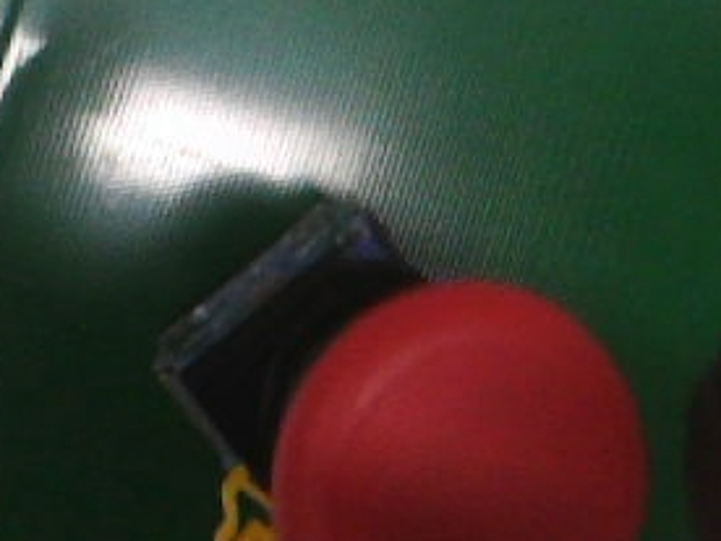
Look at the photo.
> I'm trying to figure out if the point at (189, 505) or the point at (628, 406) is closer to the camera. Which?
The point at (628, 406)
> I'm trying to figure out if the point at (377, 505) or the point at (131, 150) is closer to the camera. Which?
The point at (377, 505)
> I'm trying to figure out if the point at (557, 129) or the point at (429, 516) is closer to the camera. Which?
The point at (429, 516)
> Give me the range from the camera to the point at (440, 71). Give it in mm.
199 millimetres
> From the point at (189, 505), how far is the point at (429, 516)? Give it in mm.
74 millimetres
